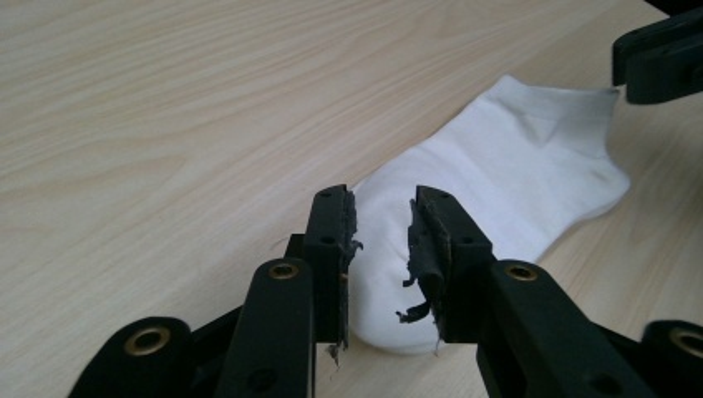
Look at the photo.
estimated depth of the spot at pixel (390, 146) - 0.193 m
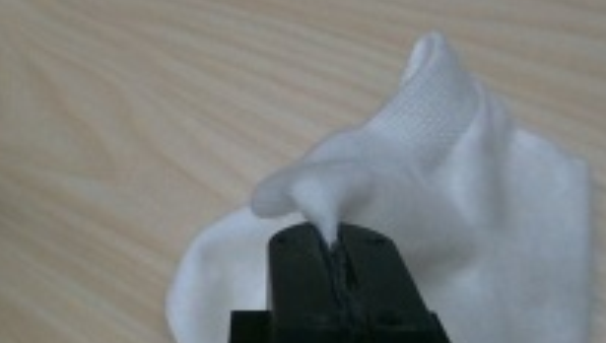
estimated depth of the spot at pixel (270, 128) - 0.205 m
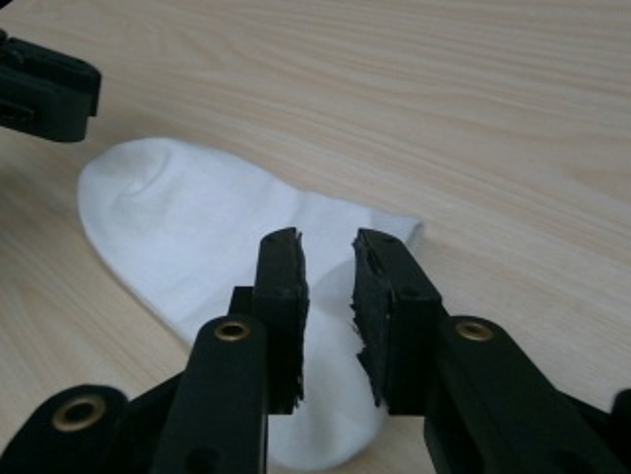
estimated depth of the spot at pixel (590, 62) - 0.211 m
